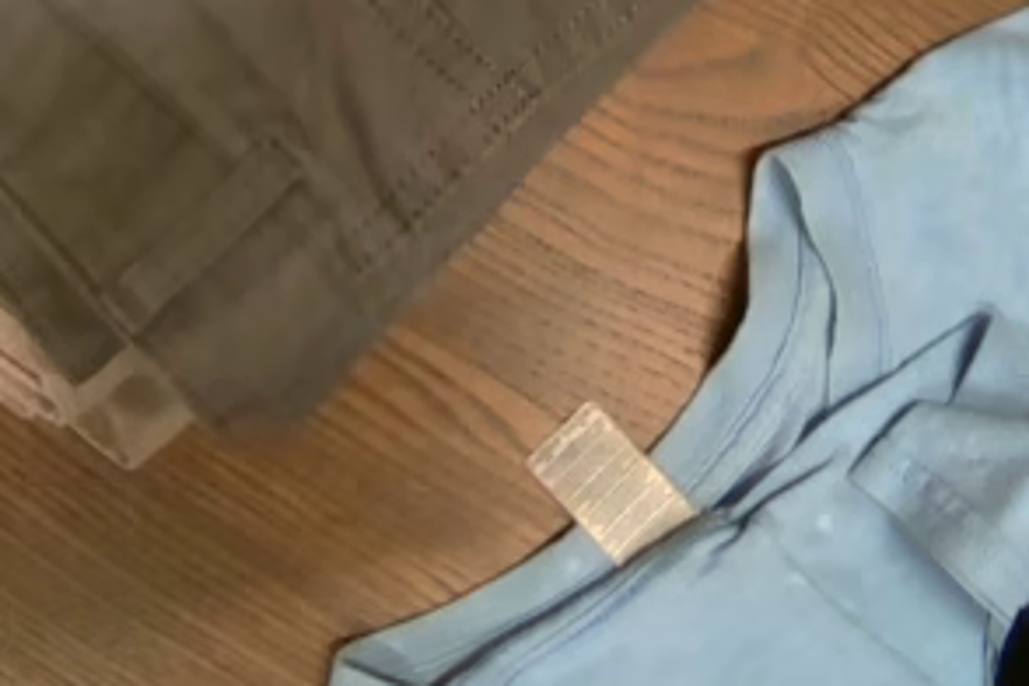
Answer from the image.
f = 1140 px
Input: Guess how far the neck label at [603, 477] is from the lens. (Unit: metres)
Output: approx. 0.320 m
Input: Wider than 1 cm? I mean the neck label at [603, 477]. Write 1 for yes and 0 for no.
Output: 1
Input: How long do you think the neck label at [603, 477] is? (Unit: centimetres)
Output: approx. 4.1 cm
